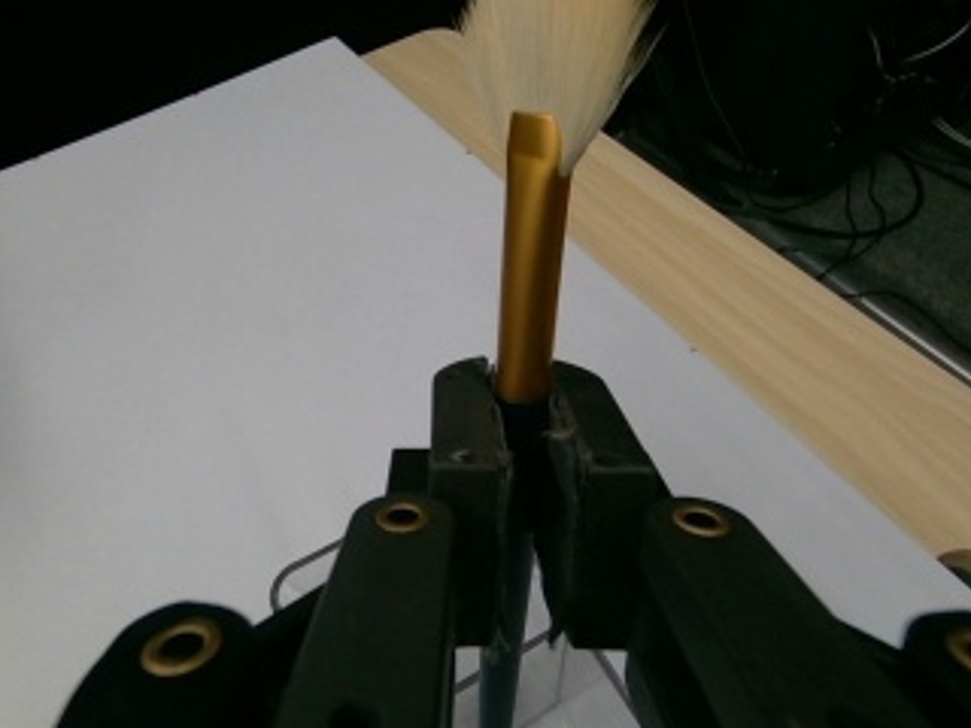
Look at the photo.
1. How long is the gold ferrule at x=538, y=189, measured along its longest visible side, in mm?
Around 38 mm, longest side.
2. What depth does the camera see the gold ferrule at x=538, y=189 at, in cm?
Roughly 8.1 cm from the viewpoint.
